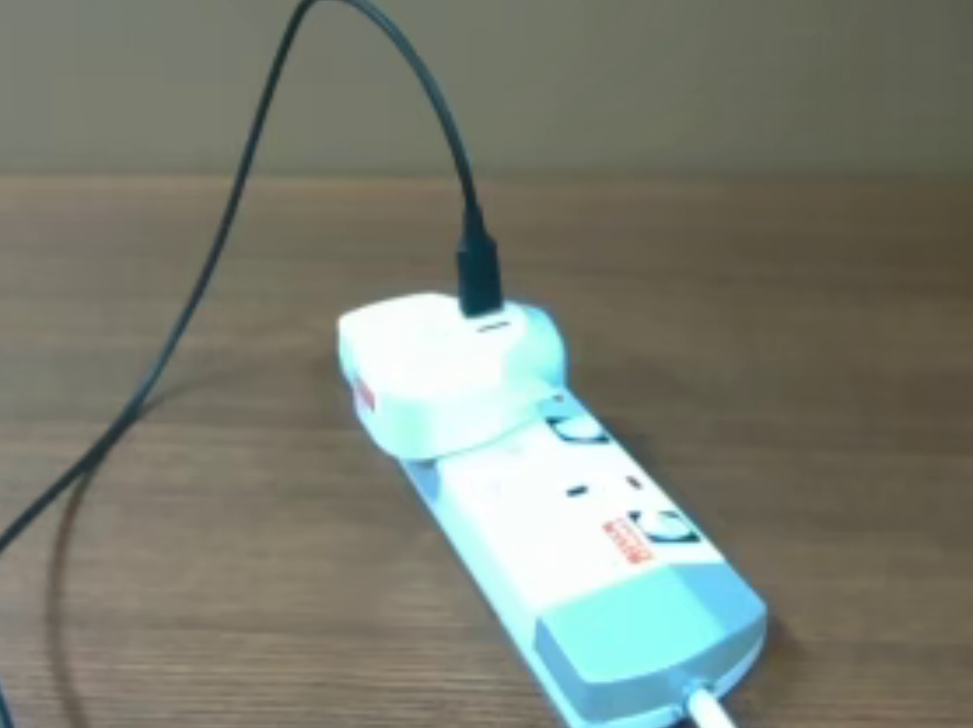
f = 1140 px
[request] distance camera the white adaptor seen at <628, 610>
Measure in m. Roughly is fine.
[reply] about 0.31 m
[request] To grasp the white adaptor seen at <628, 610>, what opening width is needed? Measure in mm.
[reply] about 66 mm
